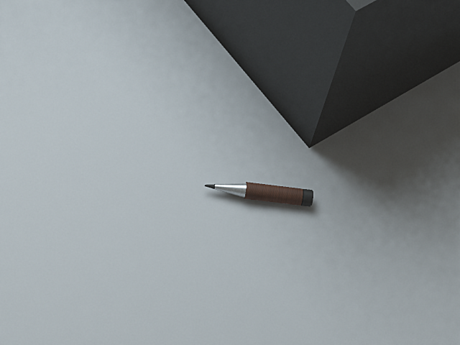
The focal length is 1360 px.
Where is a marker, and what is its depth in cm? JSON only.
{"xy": [267, 192], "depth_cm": 128.6}
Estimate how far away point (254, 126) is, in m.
1.342
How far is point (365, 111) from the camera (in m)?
1.357
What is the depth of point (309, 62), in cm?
125.6
